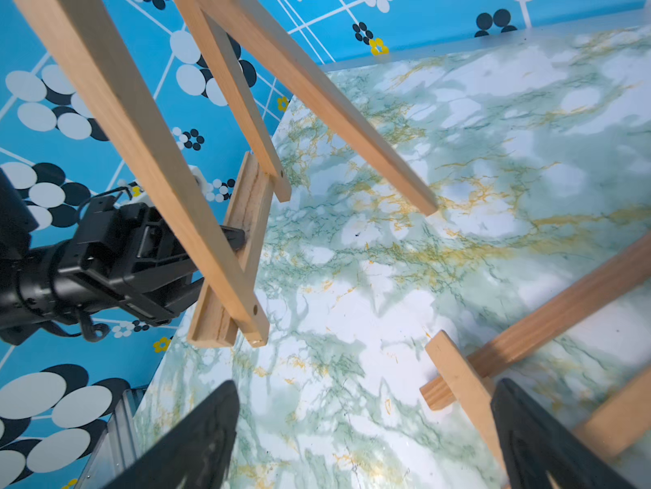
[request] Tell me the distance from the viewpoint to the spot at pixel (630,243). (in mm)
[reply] 171 mm
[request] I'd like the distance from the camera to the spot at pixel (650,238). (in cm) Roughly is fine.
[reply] 15 cm
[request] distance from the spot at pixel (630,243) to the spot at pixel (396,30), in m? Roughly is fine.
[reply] 0.40 m
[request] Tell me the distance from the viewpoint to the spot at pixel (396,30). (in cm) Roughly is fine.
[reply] 40 cm
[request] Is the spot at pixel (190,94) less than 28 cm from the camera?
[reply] Nope
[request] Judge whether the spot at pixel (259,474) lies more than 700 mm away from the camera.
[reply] Nope
